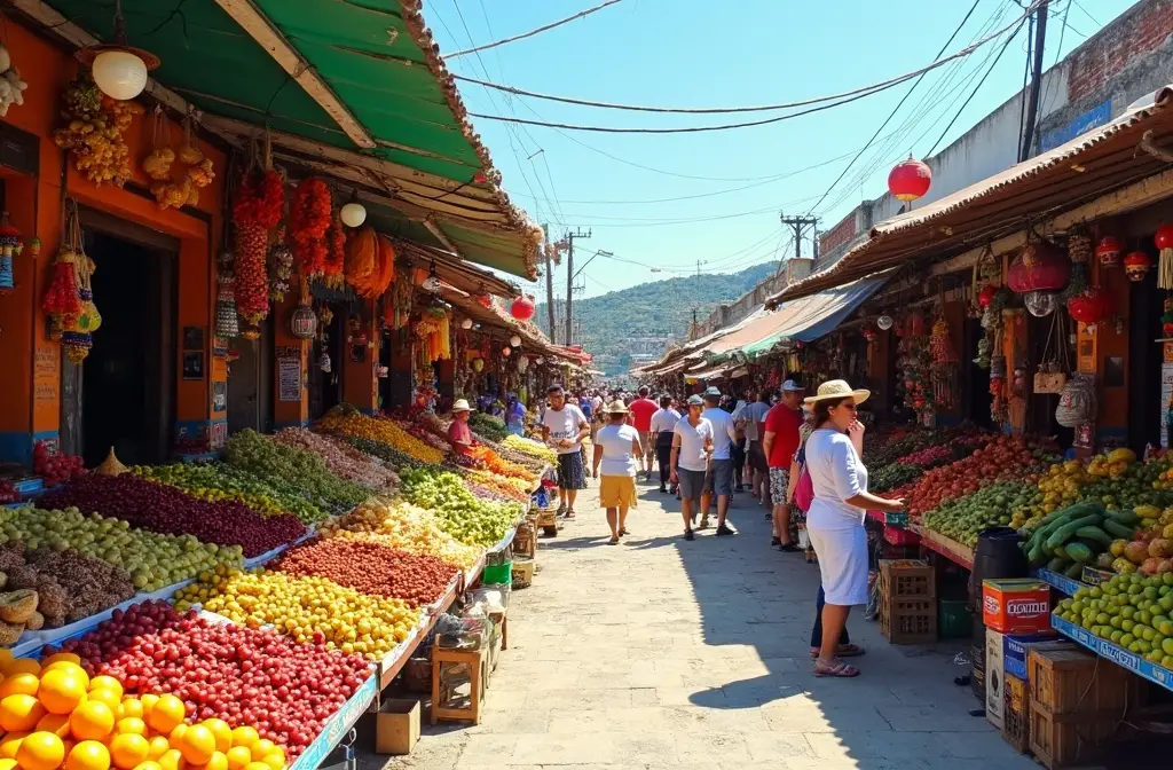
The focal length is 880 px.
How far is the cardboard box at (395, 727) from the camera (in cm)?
469.9
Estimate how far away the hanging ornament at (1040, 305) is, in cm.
692.2
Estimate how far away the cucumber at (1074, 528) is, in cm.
503.9
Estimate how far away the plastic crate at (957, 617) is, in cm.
672.7
